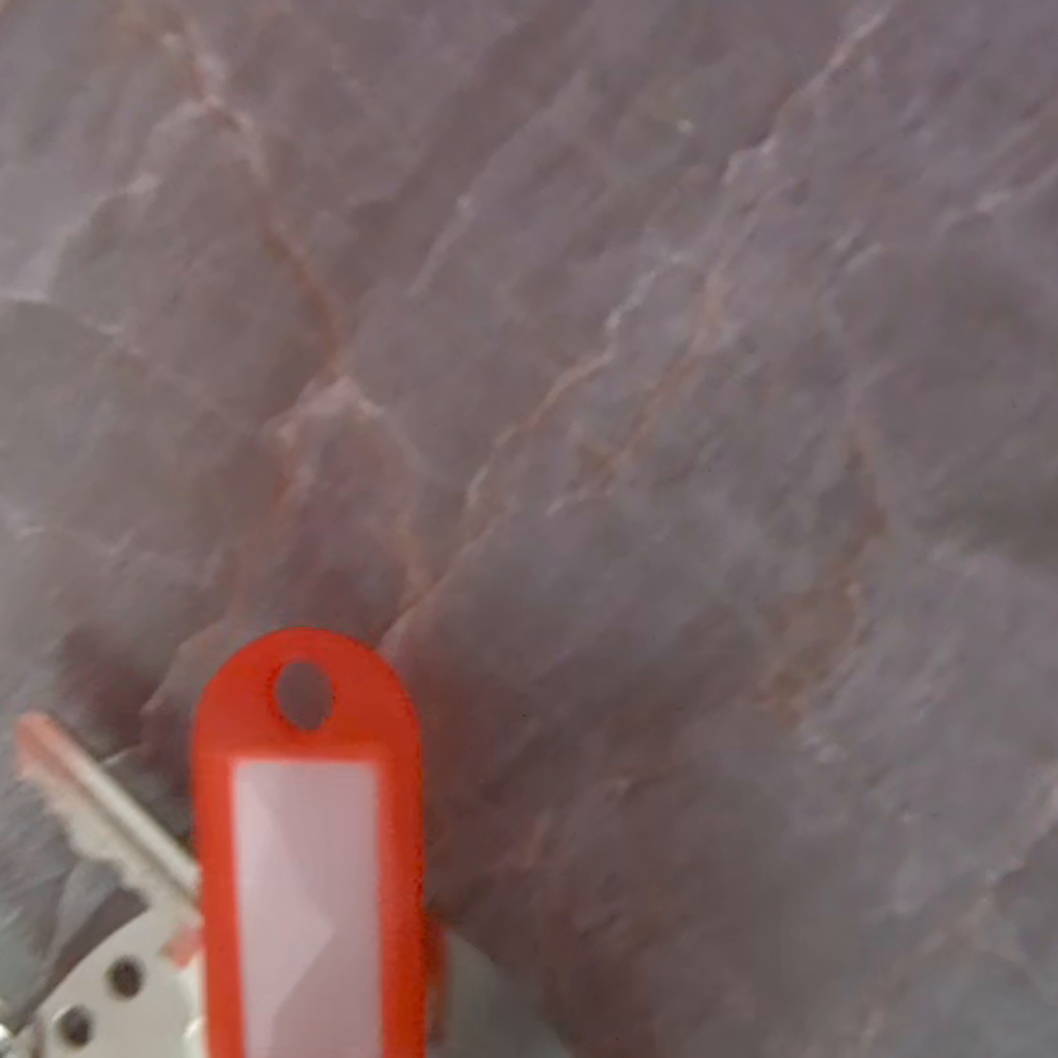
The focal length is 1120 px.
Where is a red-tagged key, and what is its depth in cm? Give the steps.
Pixel: (311, 755)
Endpoints: (203, 899), (422, 890)
Span in the image = sqrt((422 - 203)^2 + (899 - 890)^2) = 219 px
Actual span ≈ 2.1 cm
Depth = focal length * actual span / span in the image = 1120 * 2.1 / 219 = 10.7 cm
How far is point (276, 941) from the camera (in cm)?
10.7
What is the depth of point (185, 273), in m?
0.126
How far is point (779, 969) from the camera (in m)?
0.108
